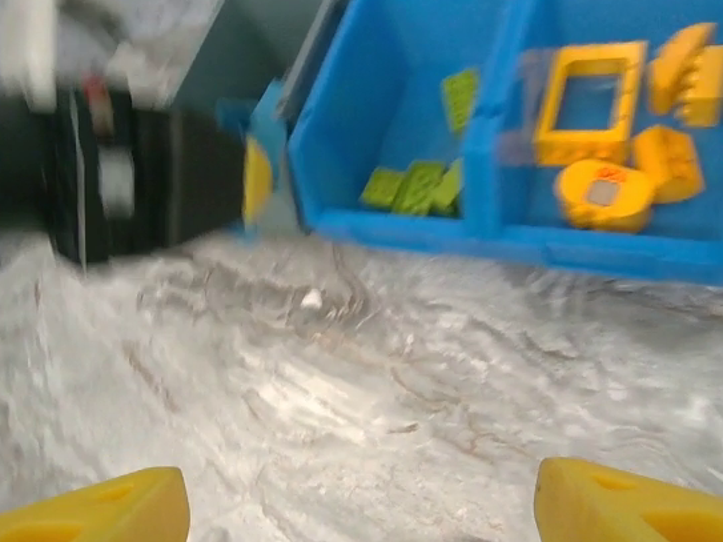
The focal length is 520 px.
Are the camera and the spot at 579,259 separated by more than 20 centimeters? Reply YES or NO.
YES.

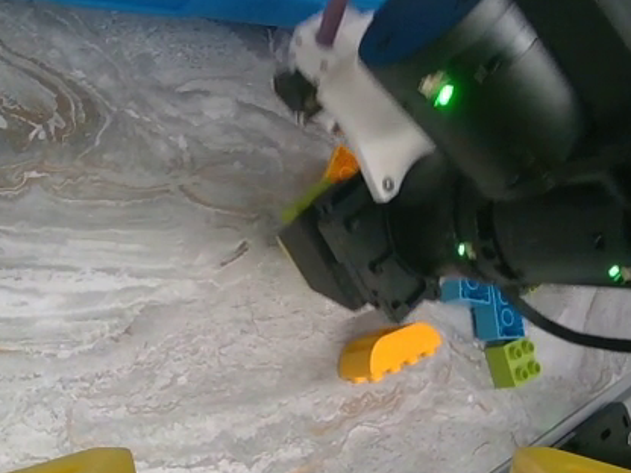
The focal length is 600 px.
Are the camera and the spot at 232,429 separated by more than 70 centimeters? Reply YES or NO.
NO.

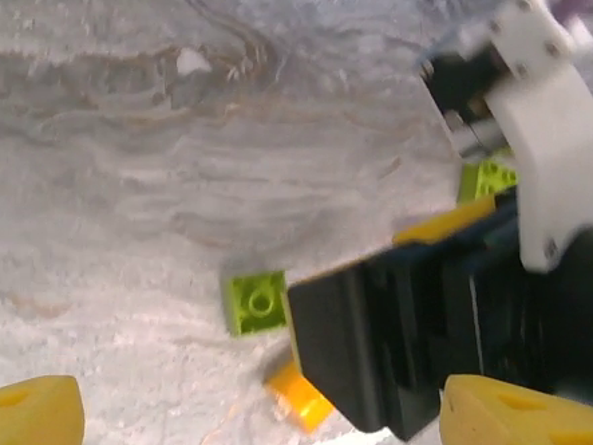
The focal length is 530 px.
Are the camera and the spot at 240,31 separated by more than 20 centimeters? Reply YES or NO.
YES.

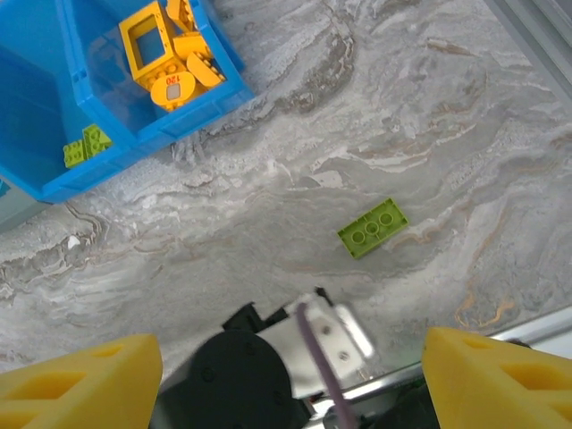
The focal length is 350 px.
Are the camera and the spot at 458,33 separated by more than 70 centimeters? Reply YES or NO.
NO.

